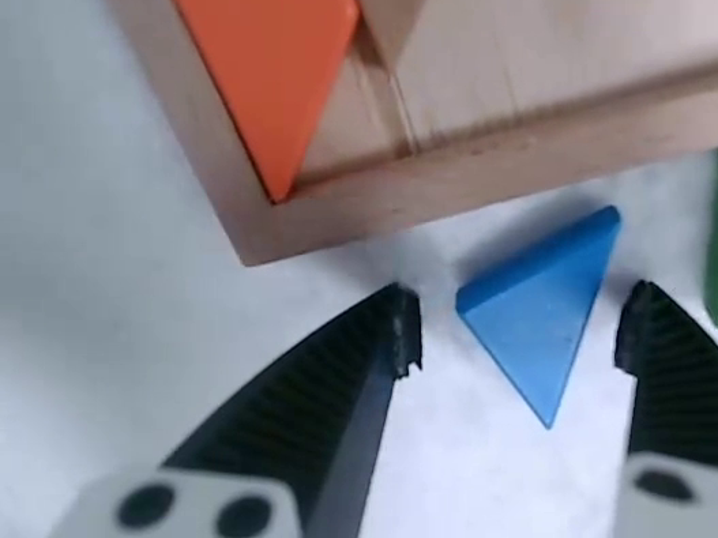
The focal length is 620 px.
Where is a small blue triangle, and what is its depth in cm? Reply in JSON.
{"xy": [542, 300], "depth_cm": 11.8}
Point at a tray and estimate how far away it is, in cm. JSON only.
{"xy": [545, 150], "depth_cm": 10.7}
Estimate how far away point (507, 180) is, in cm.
10.9
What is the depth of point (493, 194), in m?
0.109
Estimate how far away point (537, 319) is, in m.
0.120
